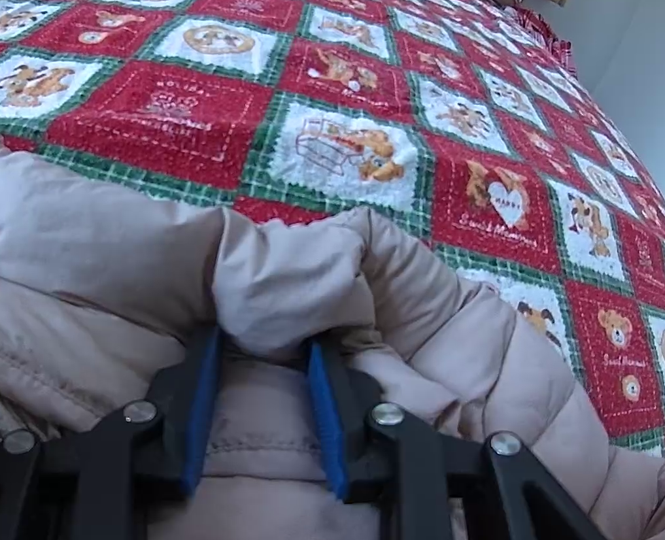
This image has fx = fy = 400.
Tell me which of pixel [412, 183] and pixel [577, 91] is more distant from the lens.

Pixel [577, 91].

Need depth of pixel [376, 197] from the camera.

18.4 cm.

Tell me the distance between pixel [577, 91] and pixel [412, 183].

57.9 cm.

